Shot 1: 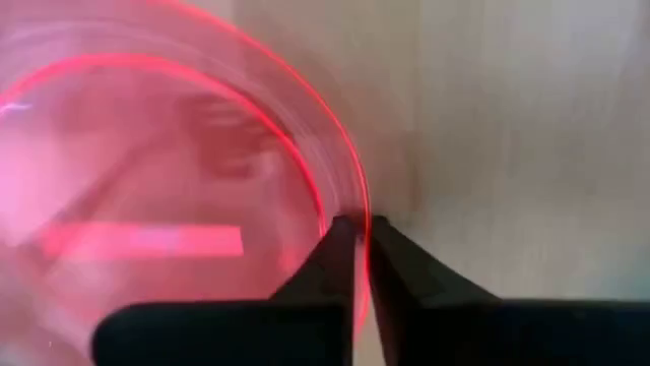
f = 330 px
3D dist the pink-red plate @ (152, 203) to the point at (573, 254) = 0.127 m
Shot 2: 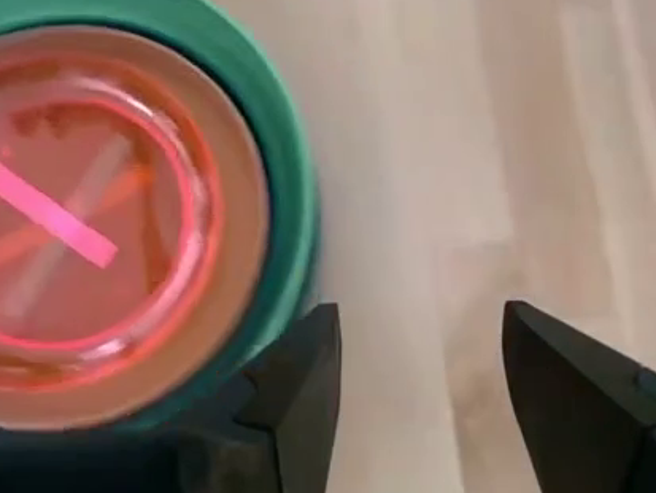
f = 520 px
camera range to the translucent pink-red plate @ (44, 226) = 0.256 m
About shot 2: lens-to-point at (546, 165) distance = 0.276 m
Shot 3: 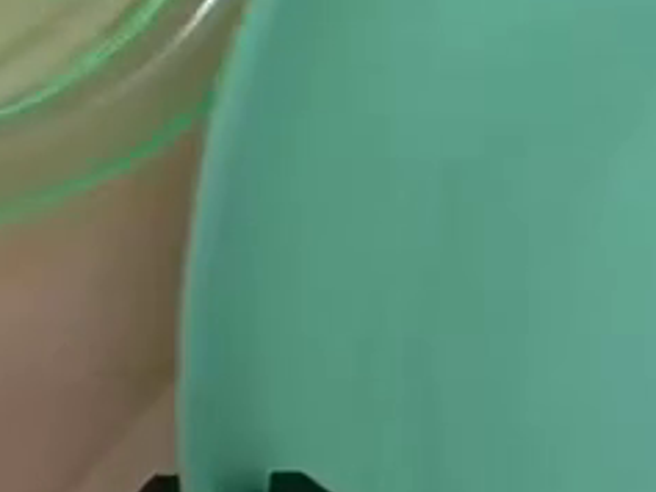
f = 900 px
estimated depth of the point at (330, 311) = 0.113 m
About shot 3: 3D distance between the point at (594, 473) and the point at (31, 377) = 0.077 m
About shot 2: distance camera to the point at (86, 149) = 0.264 m
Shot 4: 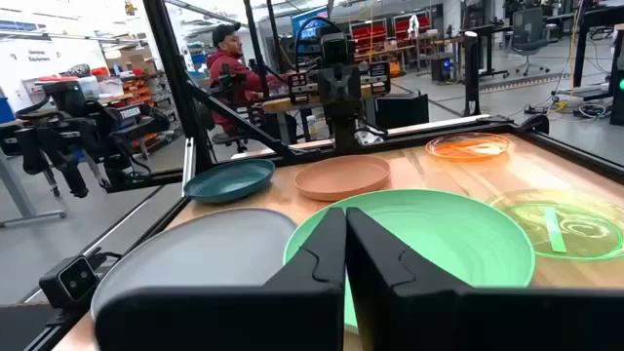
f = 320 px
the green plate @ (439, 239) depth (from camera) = 0.388 m
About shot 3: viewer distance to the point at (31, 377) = 0.115 m
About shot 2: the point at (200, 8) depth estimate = 0.271 m
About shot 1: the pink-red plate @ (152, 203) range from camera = 0.104 m
